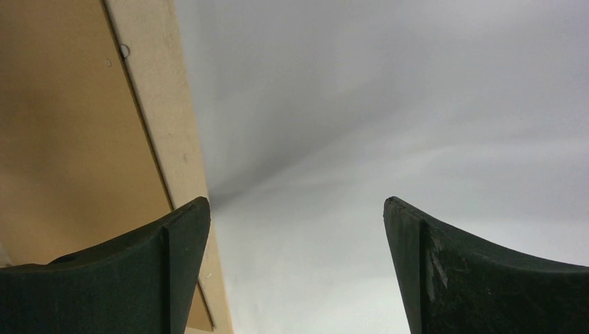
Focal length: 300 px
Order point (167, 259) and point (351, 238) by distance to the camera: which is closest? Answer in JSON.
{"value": "point (167, 259)"}
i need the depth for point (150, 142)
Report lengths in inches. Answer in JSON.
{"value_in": 9.9}
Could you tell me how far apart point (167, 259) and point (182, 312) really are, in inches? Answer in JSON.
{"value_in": 1.1}
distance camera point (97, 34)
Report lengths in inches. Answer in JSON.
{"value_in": 8.7}
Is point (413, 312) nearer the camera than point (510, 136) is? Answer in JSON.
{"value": true}
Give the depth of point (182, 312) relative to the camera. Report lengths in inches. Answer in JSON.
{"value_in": 4.5}
